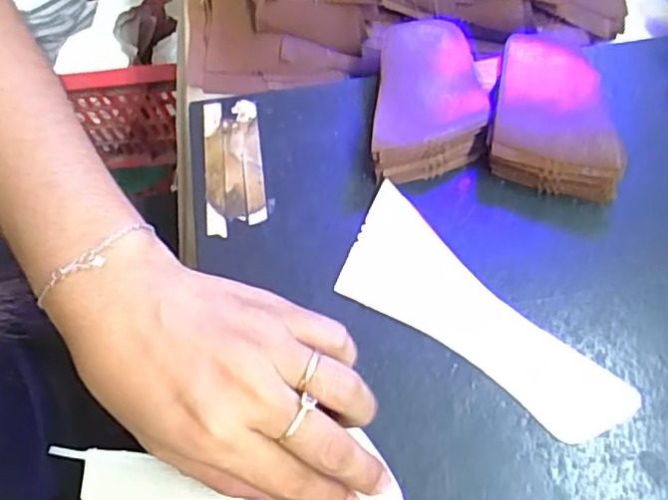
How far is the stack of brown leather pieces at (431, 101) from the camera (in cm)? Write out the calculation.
Edges: (428, 18), (428, 178)
Actual size ≈ 8.6 cm
Size in the image = 178 - 18 = 160 px
Focal length ≈ 620 px
Distance = focal length * actual size / size in the image = 620 * 8.6 / 160 = 33.3 cm
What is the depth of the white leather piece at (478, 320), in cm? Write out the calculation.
Edges: (372, 201), (630, 419)
Actual size ≈ 16.5 cm
Size in the image = sqrt((630 - 372)^2 + (419 - 201)^2) = 338 px
Distance = focal length * actual size / size in the image = 620 * 16.5 / 338 = 30.3 cm
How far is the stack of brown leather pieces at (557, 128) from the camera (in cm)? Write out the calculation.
Edges: (556, 38), (556, 194)
Actual size ≈ 8.1 cm
Size in the image = 194 - 38 = 156 px
Distance = focal length * actual size / size in the image = 620 * 8.1 / 156 = 32.2 cm
